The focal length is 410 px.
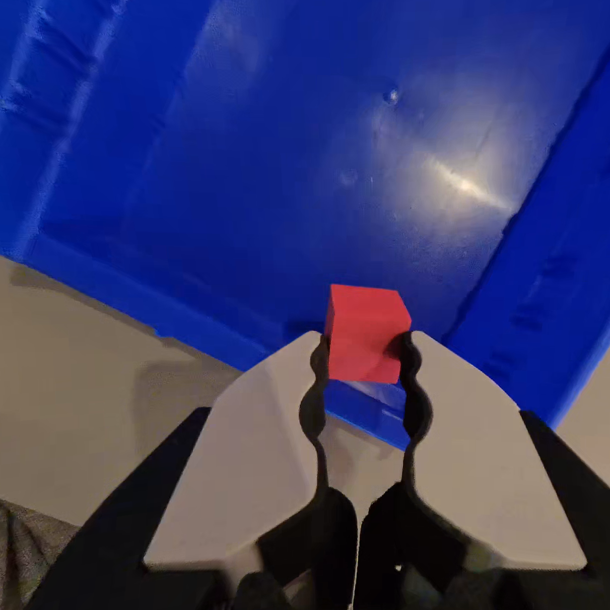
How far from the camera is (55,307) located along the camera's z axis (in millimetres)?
241

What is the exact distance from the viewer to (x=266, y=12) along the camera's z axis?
0.224m

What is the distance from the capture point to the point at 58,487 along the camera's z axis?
24.5 centimetres

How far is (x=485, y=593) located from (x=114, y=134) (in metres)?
0.217

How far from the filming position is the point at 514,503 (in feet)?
0.206

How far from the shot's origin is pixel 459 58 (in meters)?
0.216

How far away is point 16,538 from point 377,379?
1.224ft

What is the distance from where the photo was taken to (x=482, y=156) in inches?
8.49

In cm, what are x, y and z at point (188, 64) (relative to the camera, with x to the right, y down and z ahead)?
(-5.1, -11.1, 22.7)

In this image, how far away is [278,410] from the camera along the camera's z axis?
93 mm

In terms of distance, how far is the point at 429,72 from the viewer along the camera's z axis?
218mm

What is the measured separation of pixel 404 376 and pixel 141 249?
0.548 feet

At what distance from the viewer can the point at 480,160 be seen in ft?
0.708

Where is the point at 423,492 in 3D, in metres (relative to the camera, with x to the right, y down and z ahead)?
(0.022, 0.035, 0.067)

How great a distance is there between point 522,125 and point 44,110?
0.689 feet

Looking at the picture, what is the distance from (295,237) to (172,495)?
6.64 inches

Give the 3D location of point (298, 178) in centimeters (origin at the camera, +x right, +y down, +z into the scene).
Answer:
(0.0, -6.2, 22.5)
